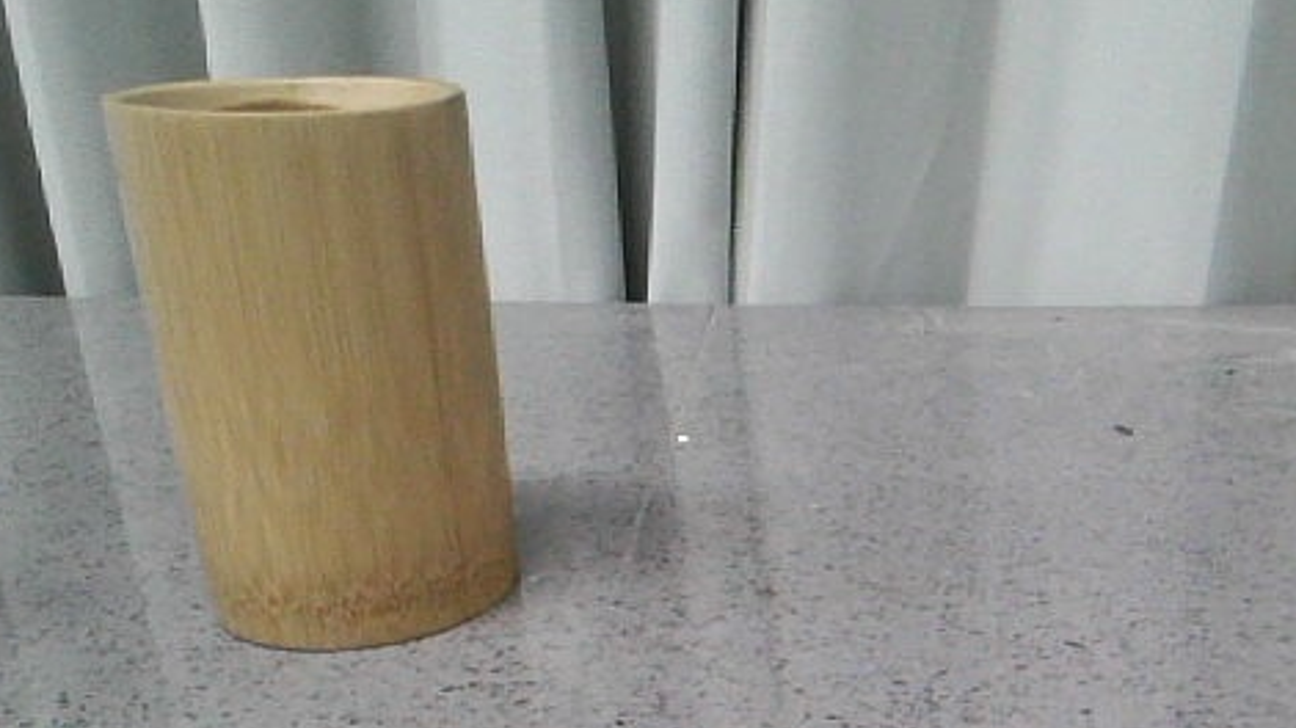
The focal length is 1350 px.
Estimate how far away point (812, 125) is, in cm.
64.4
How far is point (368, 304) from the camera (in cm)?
30.8
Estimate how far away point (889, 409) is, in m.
0.525
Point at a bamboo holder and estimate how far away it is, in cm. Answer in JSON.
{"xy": [301, 210], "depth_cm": 29.3}
